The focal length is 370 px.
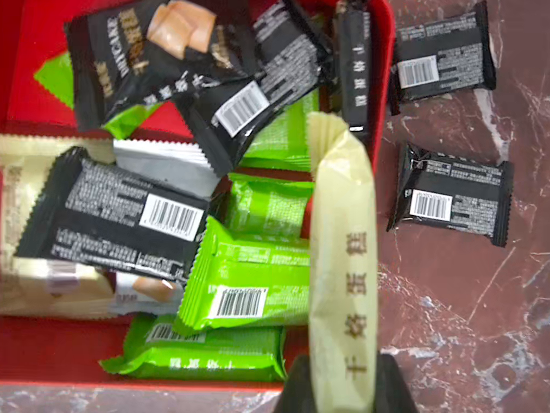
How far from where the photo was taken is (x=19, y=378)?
17.6 cm

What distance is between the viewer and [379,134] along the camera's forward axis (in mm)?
166

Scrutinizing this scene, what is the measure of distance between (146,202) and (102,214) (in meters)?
0.02

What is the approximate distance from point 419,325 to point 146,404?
172 mm

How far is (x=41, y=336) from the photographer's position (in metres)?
0.21

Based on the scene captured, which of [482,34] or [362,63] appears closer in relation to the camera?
[362,63]

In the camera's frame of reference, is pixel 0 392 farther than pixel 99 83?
Yes

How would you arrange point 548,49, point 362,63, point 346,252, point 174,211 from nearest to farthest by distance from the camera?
point 346,252 → point 362,63 → point 174,211 → point 548,49

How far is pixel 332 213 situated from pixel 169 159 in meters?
0.15

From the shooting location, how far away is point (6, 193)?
20.6cm

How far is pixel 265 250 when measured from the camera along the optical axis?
0.19m

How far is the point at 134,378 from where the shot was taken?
0.18m

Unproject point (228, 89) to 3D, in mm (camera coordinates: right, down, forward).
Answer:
(-23, -56, 189)

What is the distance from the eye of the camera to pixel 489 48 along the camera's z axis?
8.11 inches

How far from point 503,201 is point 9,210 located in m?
0.28

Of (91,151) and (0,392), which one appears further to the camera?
(0,392)

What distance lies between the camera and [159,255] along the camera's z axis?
0.650 feet

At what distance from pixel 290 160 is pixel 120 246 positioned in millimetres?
94

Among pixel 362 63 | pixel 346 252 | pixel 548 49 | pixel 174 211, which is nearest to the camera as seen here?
pixel 346 252

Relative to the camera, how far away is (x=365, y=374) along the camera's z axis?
0.08m

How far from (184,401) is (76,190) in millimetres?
131

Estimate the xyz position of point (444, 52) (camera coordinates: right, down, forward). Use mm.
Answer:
(105, -89, 205)

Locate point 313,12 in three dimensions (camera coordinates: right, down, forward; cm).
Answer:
(2.1, -9.9, 19.1)
